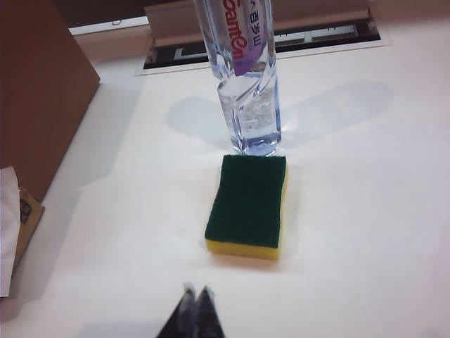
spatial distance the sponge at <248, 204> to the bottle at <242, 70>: 125 mm.
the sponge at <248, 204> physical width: 67 mm.
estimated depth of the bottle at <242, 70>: 279 mm.
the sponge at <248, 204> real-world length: 104 mm.
